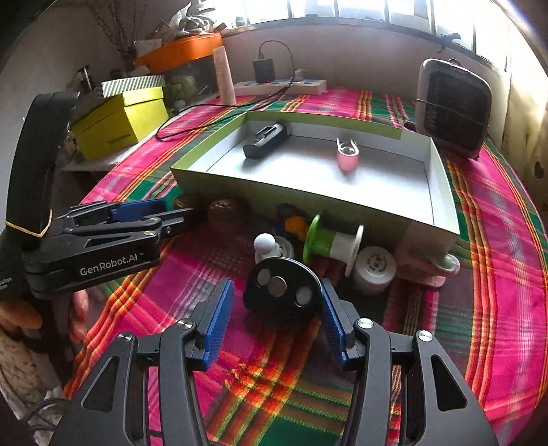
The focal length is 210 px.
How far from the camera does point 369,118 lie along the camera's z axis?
0.277 m

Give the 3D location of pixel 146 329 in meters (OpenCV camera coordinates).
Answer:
(-0.090, 0.071, 0.119)

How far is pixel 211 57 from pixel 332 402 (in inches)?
29.96

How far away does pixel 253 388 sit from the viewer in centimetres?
9.2

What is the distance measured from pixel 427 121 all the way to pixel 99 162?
0.680 m

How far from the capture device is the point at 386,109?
0.325m

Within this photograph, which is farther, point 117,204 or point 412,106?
point 412,106

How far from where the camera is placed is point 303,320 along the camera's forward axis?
0.340 ft

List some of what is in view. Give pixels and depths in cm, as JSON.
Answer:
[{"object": "black disc", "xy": [283, 292], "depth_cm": 10.9}, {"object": "open box", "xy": [308, 202], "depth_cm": 13.7}, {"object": "pink case", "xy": [348, 160], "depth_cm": 18.8}]

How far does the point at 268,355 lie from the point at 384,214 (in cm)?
10.7

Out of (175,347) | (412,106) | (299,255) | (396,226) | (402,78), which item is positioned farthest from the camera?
(402,78)

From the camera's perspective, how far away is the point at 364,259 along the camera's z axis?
116mm

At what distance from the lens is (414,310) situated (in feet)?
0.344

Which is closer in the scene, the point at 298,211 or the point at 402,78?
the point at 298,211

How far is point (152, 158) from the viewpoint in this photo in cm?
29.4

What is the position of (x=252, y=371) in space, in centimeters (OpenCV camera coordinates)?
(-1.1, 7.9, 9.9)

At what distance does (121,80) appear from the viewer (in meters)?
0.281

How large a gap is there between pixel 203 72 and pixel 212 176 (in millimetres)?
567
